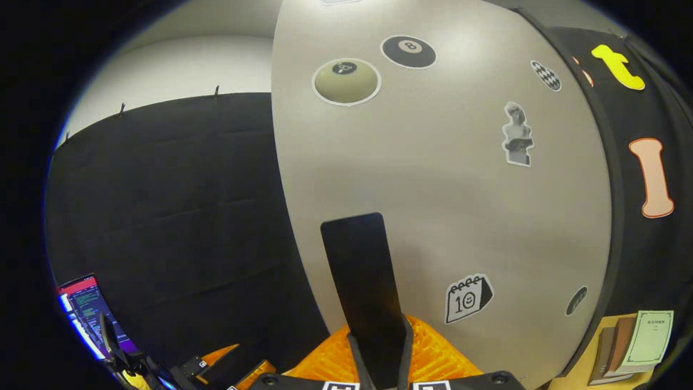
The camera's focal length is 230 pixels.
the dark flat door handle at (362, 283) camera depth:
104 millimetres
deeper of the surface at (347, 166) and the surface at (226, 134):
the surface at (226, 134)
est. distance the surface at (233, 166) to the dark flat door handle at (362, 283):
441 millimetres
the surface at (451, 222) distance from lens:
147 millimetres
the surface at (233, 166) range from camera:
445 millimetres
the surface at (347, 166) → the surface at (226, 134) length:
430 millimetres
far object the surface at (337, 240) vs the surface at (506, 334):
the surface at (506, 334)
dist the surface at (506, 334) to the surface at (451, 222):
139 millimetres
